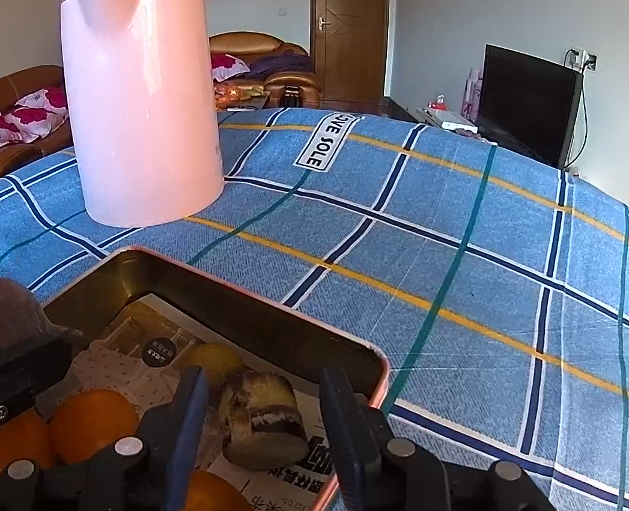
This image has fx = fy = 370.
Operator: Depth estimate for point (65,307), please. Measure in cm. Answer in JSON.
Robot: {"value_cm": 15.0}
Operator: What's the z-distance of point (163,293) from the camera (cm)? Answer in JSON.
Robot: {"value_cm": 19.3}
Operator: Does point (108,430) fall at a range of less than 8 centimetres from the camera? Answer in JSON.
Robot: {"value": false}
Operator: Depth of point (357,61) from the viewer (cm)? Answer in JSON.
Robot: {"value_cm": 384.8}
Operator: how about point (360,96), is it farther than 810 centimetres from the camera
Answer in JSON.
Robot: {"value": false}
